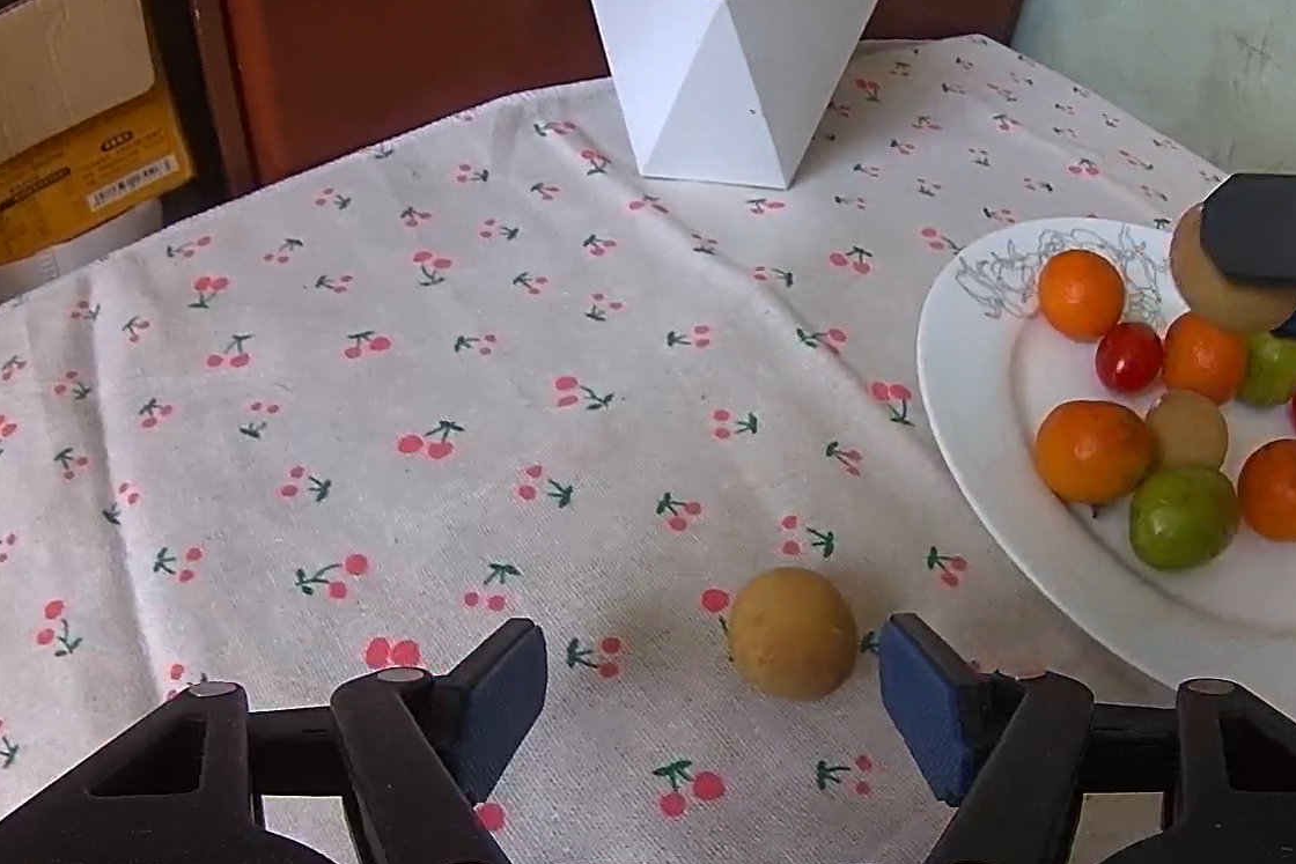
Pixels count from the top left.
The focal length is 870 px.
Input: Can I get the width of the yellowish fruit near 792,632?
A: 26 millimeters
B: 12 millimeters
C: 118 millimeters
D: 56 millimeters
Output: A
Input: Which of the two, the green fruit near 1184,512 or the cardboard box near 46,105, is further from the camera?
A: the cardboard box
B: the green fruit
Output: A
